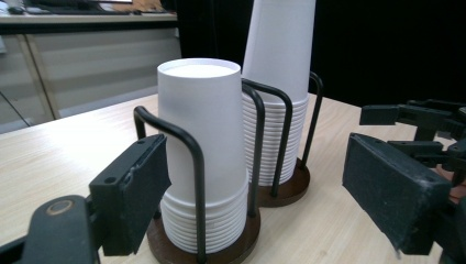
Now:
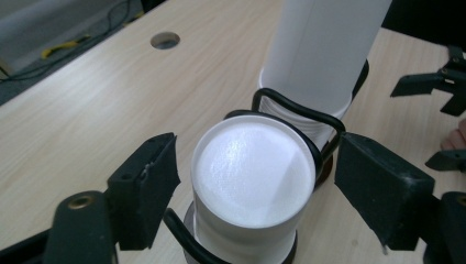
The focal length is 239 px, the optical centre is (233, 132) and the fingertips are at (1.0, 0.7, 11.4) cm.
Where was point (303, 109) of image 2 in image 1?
[263, 86]
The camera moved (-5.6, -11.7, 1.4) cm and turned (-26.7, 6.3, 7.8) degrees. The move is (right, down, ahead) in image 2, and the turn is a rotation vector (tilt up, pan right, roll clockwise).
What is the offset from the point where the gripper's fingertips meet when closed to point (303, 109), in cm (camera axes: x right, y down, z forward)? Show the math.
In image 1: (263, 86)
Lens distortion: small
With the camera's turn undone = (263, 86) rotated by (26.7, -6.3, -7.8) degrees = (223, -54)
Disparity in y = -54 - 109 = -163 px
Pixels from centre = -54 - 132 = -186 px
Depth = (focal length * move down - pixels from centre * move ahead) / disparity = (239 * (-11.7) - (-186) * 1.4) / (-163) = (-2796.3 - (-260.4)) / (-163) = -2535.9 / (-163) = 15.6 cm
Right of the camera = (x - centre x) * depth / focal length = (303 - 233) * 15.6 / 239 = 4.6 cm
Down from the camera = (y - centre y) * depth / focal length = (109 - 132) * 15.6 / 239 = -1.5 cm
From the fingertips = (right, down, depth) - fingertips = (4.6, -1.5, 15.6) - (1.0, 0.7, 11.4) = (3.6, -2.2, 4.2) cm
Is that point where the fingertips would close? no
